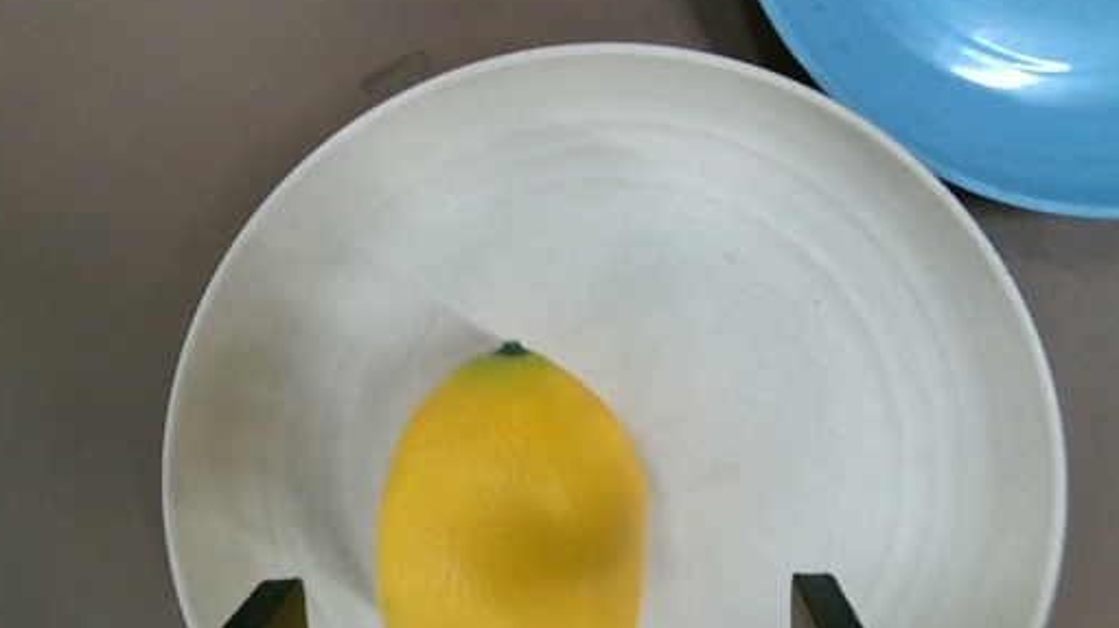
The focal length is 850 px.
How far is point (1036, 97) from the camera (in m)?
0.223
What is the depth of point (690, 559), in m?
0.233
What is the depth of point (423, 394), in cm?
23.1
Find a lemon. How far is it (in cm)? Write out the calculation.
Location: (515, 499)
Endpoints: (378, 525), (643, 541)
Apparent size = sqrt((643 - 378)^2 + (541 - 525)^2) = 265 px
True size ≈ 6.1 cm
Depth = focal length * true size / apparent size = 850 * 6.1 / 265 = 19.6 cm
